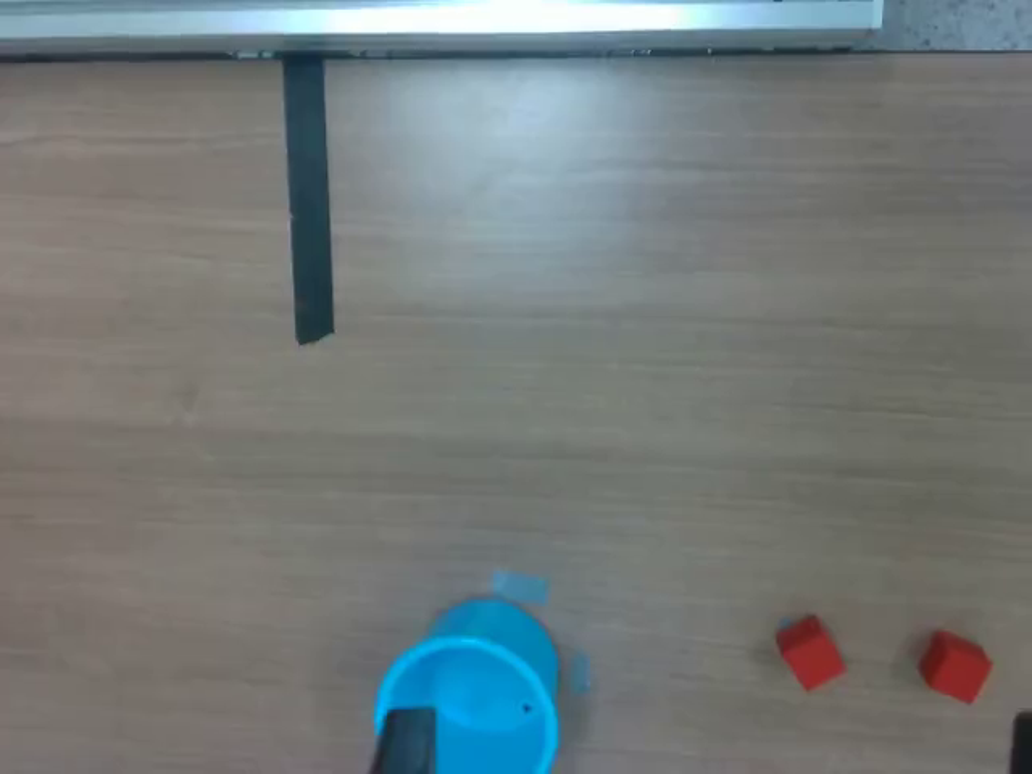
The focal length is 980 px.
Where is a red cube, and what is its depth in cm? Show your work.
Position in the image: (808, 649)
Edges: (788, 664), (832, 640)
Size in pixels = √((832 − 788)² + (664 − 640)²) = 50 px
Real size ≈ 2.7 cm
Distance from the camera = focal length × real size / size in pixels = 980 × 2.7 / 50 = 52.9 cm
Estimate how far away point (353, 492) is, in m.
0.588
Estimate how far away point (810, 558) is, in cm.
55.4
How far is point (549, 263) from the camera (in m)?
0.544
